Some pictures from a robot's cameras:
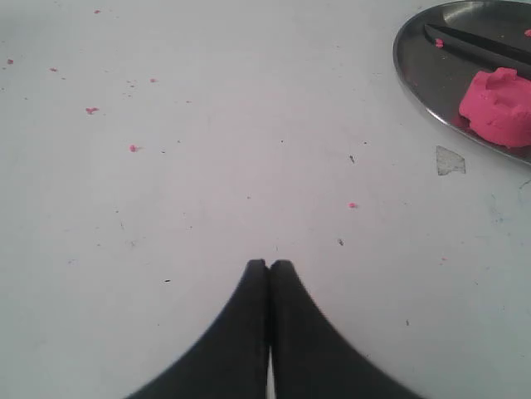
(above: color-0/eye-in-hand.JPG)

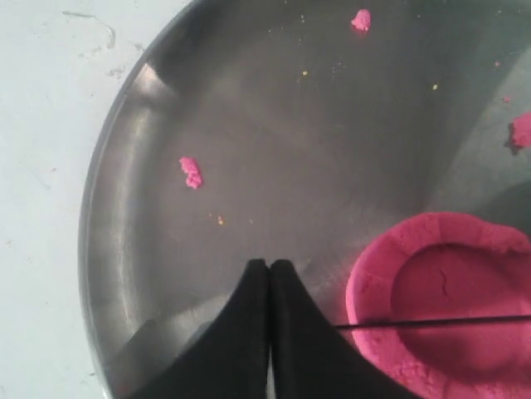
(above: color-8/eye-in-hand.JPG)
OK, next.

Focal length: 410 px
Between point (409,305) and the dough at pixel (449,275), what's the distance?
0.6 inches
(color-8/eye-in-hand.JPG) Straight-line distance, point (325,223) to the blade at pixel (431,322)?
2.1 inches
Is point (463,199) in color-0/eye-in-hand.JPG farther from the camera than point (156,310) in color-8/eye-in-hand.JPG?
Yes
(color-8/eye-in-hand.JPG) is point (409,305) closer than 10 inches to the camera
Yes
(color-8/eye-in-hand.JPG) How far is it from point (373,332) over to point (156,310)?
3.3 inches
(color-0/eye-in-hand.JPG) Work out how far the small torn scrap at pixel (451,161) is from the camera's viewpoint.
12.1 inches
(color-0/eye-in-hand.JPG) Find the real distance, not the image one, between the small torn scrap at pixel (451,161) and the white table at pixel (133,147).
9.3 inches
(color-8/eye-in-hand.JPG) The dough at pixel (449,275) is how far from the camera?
5.3 inches
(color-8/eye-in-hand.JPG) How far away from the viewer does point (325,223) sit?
6.6 inches
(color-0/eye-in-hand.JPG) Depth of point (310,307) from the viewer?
3.5 inches
